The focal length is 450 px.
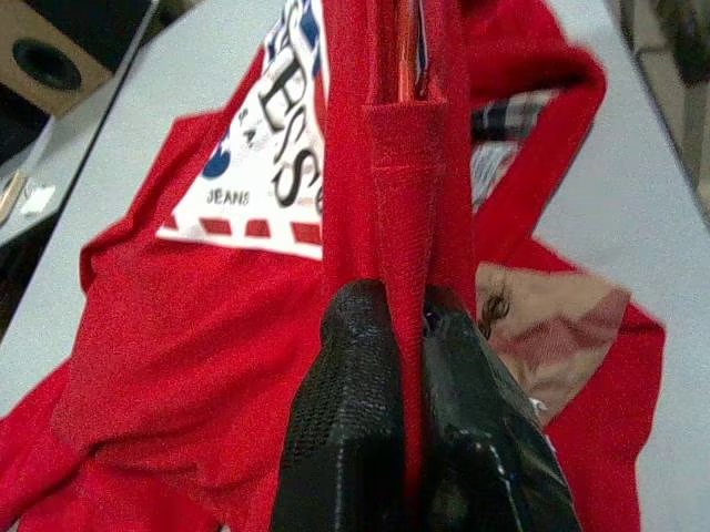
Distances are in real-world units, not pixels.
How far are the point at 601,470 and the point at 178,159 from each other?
0.436 m

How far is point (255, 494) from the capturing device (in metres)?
0.212

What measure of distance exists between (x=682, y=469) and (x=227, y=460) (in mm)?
194

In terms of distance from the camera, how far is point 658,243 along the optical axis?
7.56 inches

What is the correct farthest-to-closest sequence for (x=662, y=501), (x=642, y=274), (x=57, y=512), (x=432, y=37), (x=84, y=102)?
(x=84, y=102) > (x=57, y=512) > (x=642, y=274) > (x=662, y=501) > (x=432, y=37)

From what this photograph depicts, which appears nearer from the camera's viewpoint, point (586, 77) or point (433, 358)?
point (433, 358)

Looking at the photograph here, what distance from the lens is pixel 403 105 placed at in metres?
0.069

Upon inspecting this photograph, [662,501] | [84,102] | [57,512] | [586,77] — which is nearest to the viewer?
[662,501]

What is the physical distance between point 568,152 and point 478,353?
0.648 ft

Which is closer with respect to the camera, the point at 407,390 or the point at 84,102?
the point at 407,390

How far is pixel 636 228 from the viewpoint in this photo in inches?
7.85

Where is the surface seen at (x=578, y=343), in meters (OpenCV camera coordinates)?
(0.083, 0.028, 0.169)

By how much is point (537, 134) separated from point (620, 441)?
15.0 cm

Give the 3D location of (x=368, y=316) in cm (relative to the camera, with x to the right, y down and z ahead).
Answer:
(0.2, 0.8, 7.0)

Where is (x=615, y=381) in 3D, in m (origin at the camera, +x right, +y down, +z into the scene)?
(0.099, 0.044, 0.173)

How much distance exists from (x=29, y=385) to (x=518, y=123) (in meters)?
0.515

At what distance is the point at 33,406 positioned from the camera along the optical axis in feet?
1.262

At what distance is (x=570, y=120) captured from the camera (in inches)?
9.05

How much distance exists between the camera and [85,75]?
869 millimetres

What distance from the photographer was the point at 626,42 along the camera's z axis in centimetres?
24.6

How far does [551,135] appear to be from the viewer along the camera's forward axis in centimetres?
23.1

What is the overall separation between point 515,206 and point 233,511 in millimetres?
202

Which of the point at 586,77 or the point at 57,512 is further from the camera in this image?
the point at 57,512
